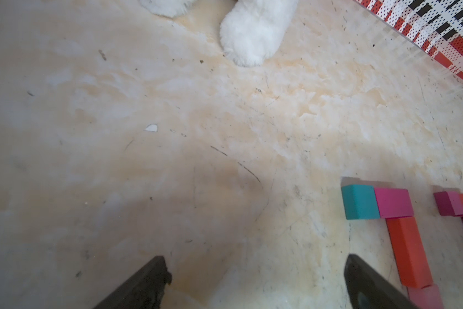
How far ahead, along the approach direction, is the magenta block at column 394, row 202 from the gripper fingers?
9.2 centimeters forward.
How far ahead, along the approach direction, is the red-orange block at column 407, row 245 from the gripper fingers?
6.6 centimeters forward.
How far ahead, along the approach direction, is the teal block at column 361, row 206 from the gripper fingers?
7.2 centimeters forward.
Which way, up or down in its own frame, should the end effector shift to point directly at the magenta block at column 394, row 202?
In the gripper's own frame, the vertical direction toward the magenta block at column 394, row 202 is down.
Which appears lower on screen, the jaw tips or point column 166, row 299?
In the frame, point column 166, row 299 appears lower than the jaw tips.
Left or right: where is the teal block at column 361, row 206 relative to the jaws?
The answer is right.
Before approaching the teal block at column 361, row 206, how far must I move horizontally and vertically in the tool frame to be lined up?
The in-plane displacement from the gripper axis to the teal block at column 361, row 206 amounts to 9.8 centimeters to the right and 2.6 centimeters down.
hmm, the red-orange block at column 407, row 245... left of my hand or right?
The answer is right.
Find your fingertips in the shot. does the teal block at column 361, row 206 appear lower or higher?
The teal block at column 361, row 206 is higher in the shot.
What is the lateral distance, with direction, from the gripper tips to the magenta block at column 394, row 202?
14.6 centimeters to the right, more or less.
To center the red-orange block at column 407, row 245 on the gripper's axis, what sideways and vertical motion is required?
You'd move 15.1 centimeters to the right and 6.5 centimeters down.
